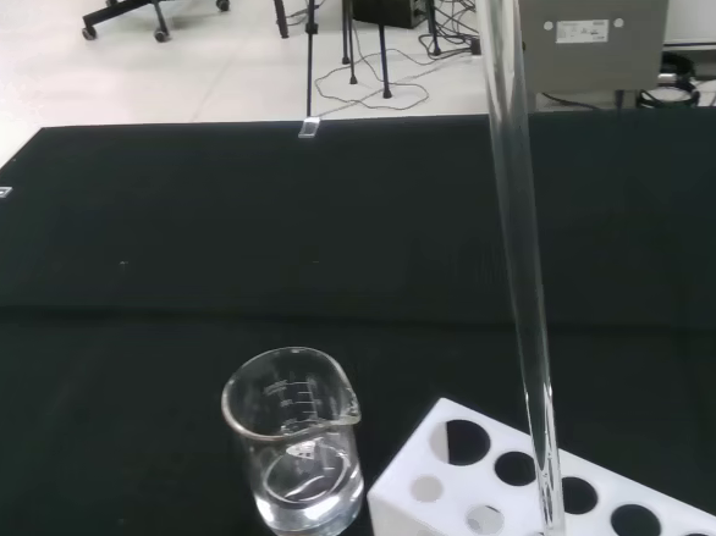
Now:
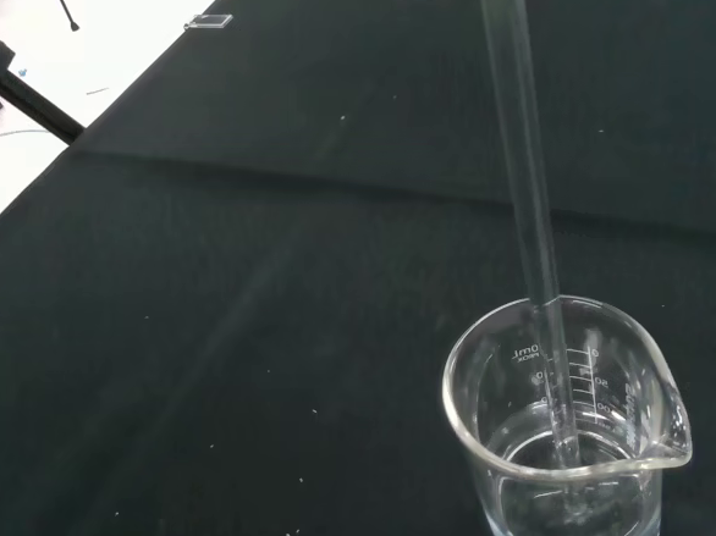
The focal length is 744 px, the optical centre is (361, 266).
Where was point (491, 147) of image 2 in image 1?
[240, 277]
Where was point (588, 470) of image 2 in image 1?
[307, 430]
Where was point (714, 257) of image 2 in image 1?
[386, 334]
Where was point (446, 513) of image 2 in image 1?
[229, 516]
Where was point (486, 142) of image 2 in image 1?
[236, 274]
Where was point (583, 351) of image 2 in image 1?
[305, 382]
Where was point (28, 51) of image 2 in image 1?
out of view
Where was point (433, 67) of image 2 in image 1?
[191, 224]
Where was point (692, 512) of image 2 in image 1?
hidden
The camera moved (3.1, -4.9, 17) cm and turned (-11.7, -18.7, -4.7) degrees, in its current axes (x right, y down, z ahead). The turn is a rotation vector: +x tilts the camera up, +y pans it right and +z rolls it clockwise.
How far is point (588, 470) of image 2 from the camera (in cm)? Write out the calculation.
In image 1: (307, 430)
Lens distortion: small
Without the rotation = (307, 430) rotated by (11.7, 18.7, 4.7) degrees = (546, 282)
Disparity in y = 282 − 470 = -188 px
Pixels from centre = 282 − 266 = 16 px
Depth = (focal length × move down − pixels from centre × move ahead) ÷ disparity = (744 × (-4.9) − 16 × 17) ÷ (-188) = (-3645.6 − 272) ÷ (-188) = -3917.6 ÷ (-188) = 20.8 cm
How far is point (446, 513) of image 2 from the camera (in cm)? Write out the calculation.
In image 1: (229, 516)
Lens distortion: small
Without the rotation = (229, 516) rotated by (11.7, 18.7, 4.7) degrees = (462, 352)
Disparity in y = 352 − 513 = -161 px
Pixels from centre = 352 − 266 = 86 px
Depth = (focal length × move down − pixels from centre × move ahead) ÷ disparity = (744 × (-4.9) − 86 × 17) ÷ (-161) = (-3645.6 − 1462) ÷ (-161) = -5107.6 ÷ (-161) = 31.7 cm
